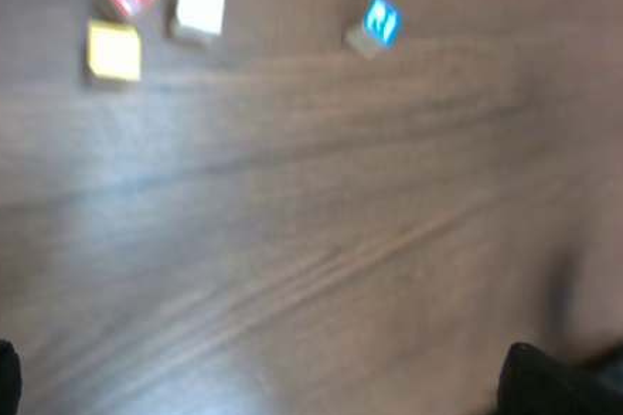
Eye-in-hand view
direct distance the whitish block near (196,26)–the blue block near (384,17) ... 15.9 centimetres
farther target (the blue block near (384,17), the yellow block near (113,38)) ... The blue block
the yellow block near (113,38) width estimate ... 3.2 centimetres
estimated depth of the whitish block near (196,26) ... 31.5 centimetres
